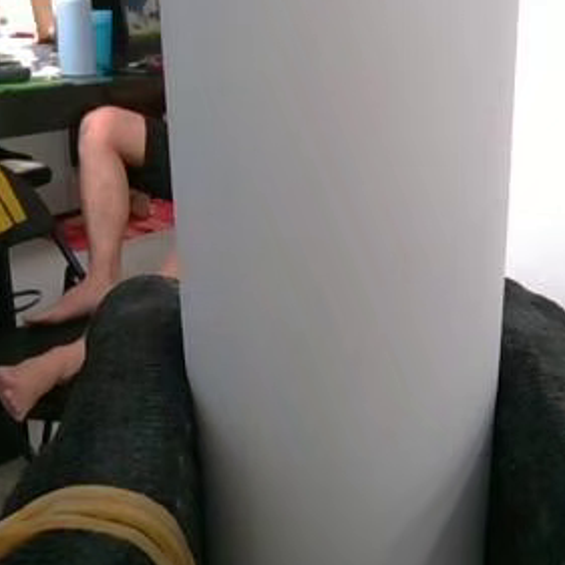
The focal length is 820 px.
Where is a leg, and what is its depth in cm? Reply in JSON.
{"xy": [336, 254], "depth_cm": 6.2}
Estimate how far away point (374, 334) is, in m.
0.07
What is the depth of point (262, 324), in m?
0.07
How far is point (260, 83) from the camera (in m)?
0.06
